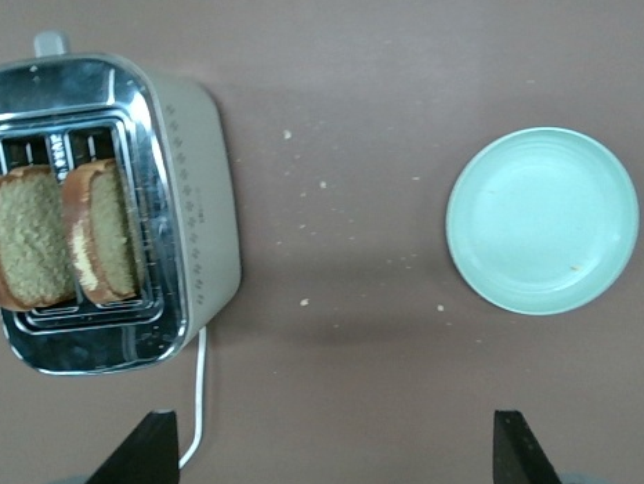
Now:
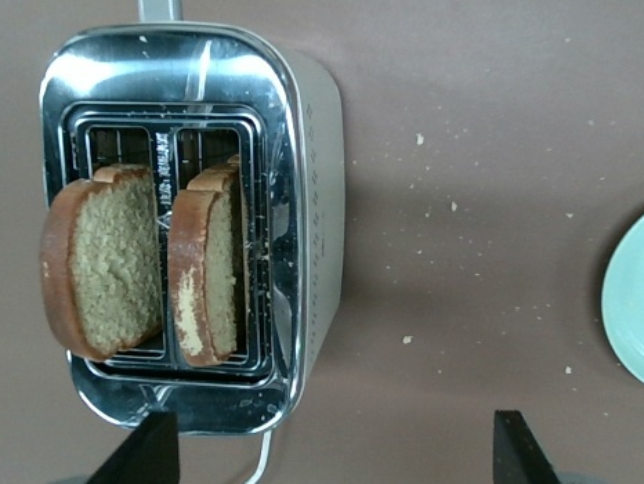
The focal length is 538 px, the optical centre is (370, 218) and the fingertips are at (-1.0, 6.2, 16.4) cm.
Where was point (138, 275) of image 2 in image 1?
[52, 248]
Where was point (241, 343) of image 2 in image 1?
[137, 289]
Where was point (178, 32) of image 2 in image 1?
[59, 61]
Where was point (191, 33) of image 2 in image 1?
[68, 61]
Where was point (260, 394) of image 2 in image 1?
[156, 327]
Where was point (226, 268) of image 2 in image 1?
[116, 229]
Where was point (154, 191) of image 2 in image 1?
[56, 180]
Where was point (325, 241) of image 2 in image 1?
[205, 212]
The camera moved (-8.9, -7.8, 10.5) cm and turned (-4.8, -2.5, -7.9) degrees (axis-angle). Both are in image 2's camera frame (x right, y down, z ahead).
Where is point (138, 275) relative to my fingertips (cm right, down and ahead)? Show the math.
Same point in image 1: (52, 248)
Lens distortion: small
With the camera's turn undone = (52, 248) rotated by (4.8, 2.5, 7.9) degrees = (84, 161)
Disparity in y = 161 - 275 = -114 px
Pixels from centre = 161 - 218 = -57 px
Depth = (focal length * move down - pixels from centre * move ahead) / disparity = (538 * (-7.8) - (-57) * 10.5) / (-114) = (-4196.4 - (-598.5)) / (-114) = -3597.9 / (-114) = 31.6 cm
Right of the camera = (x - centre x) * depth / focal length = (138 - 370) * 31.6 / 538 = -13.6 cm
Down from the camera = (y - centre y) * depth / focal length = (275 - 218) * 31.6 / 538 = 3.3 cm
From the fingertips = (right, down, depth) - fingertips = (-13.6, 3.3, 31.6) - (-1.0, 6.2, 16.4) = (-12.6, -2.9, 15.2) cm
Between the fingers? no
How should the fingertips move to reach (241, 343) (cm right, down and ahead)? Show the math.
Same point in image 1: (137, 289)
Lens distortion: small
With the camera's turn undone = (137, 289) rotated by (4.8, 2.5, 7.9) degrees = (161, 213)
Disparity in y = 213 - 343 = -130 px
Pixels from centre = 213 - 218 = -5 px
Depth = (focal length * move down - pixels from centre * move ahead) / disparity = (538 * (-7.8) - (-5) * 10.5) / (-130) = (-4196.4 - (-52.5)) / (-130) = -4143.9 / (-130) = 31.9 cm
Right of the camera = (x - centre x) * depth / focal length = (241 - 370) * 31.9 / 538 = -7.6 cm
Down from the camera = (y - centre y) * depth / focal length = (343 - 218) * 31.9 / 538 = 7.4 cm
From the fingertips = (right, down, depth) - fingertips = (-7.6, 7.4, 31.9) - (-1.0, 6.2, 16.4) = (-6.6, 1.2, 15.5) cm
Between the fingers? no
